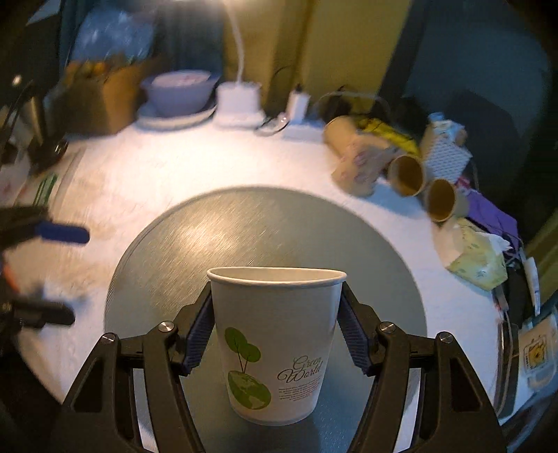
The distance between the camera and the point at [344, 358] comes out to 0.148 m.
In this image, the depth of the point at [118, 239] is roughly 0.182 m.
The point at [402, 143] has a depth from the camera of 0.354 m.
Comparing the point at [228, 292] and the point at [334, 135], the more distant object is the point at [334, 135].
